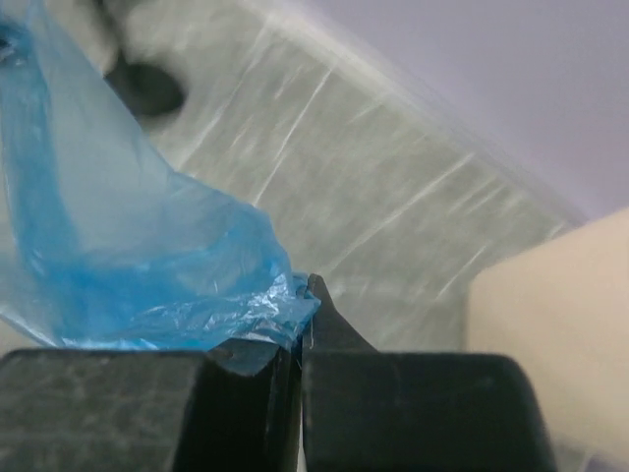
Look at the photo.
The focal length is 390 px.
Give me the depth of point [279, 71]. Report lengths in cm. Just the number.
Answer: 57.1
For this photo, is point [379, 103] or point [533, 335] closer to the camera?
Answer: point [533, 335]
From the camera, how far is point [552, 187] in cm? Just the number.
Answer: 55.6
